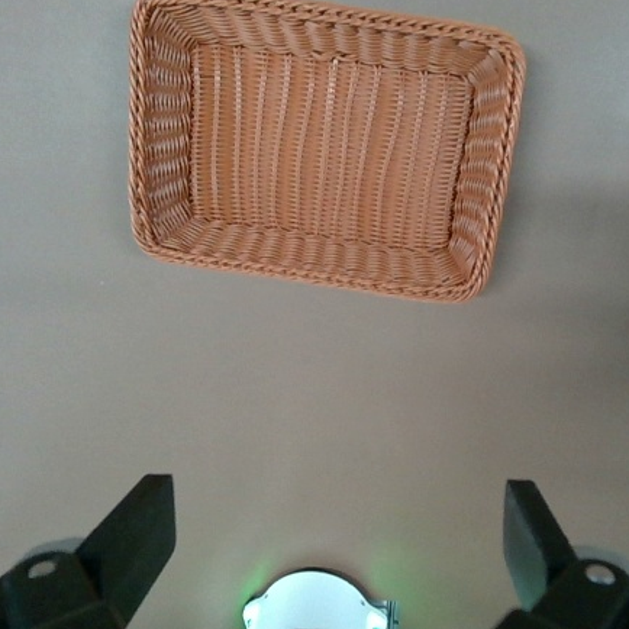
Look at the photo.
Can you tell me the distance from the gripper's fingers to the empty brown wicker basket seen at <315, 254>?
My estimate: 42.2 centimeters.
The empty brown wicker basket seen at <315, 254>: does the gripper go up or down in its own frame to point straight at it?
Go up.
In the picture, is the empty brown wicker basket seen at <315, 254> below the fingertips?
No.
